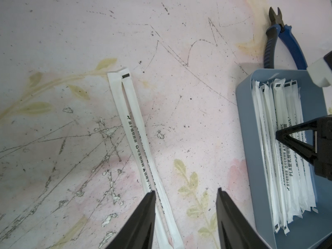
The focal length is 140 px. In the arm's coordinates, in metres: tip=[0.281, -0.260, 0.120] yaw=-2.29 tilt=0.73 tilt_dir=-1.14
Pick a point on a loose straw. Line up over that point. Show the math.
Loose straw: pixel (144, 138)
Where the gripper would land: (160, 175)
Gap right in the image ≈ -0.025 m
Gap up in the image ≈ 0.046 m
Image right, in the arm's axes = (cos(yaw), sin(yaw)) = (cos(-2.29), sin(-2.29)) = (-0.659, -0.752)
Image up, in the arm's axes = (-sin(yaw), cos(yaw)) = (0.752, -0.659)
Move = gap right × image right + gap up × image up = -0.025 × (-0.659, -0.752) + 0.046 × (0.752, -0.659) = (0.051, -0.012) m
Goal = tip + move = (0.281, -0.260) + (0.051, -0.012) = (0.332, -0.272) m
Distance to move = √(0.051² + (-0.012)²) = 0.052 m
Lined up before the move (within 0.02 m)? 0.052 ≥ 0.02, so no
